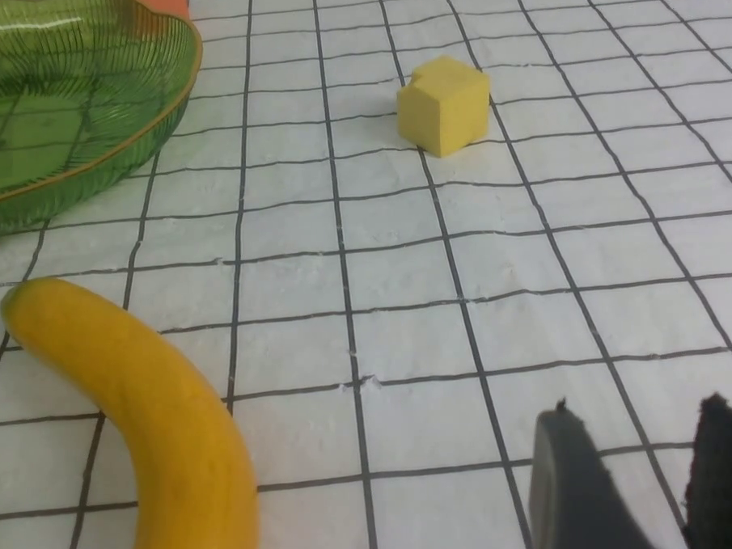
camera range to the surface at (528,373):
27.2cm
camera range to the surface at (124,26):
46.3cm
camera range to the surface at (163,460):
21.0cm
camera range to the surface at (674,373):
26.7cm
